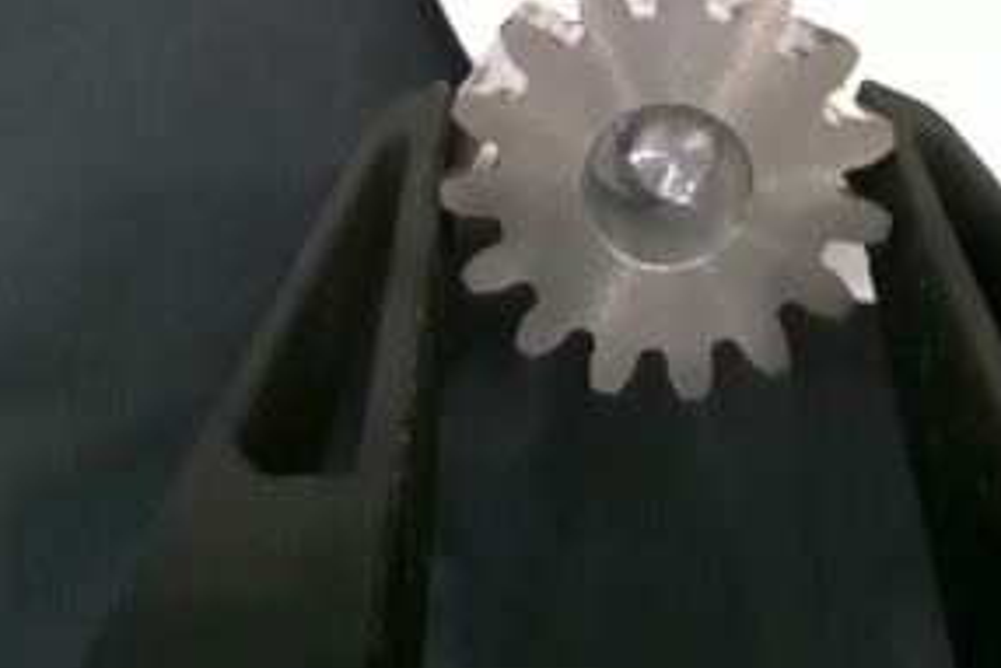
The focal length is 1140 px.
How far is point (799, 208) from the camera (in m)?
0.105
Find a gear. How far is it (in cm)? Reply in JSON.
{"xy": [663, 215], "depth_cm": 10.8}
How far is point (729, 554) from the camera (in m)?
0.168
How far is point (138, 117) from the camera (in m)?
0.162
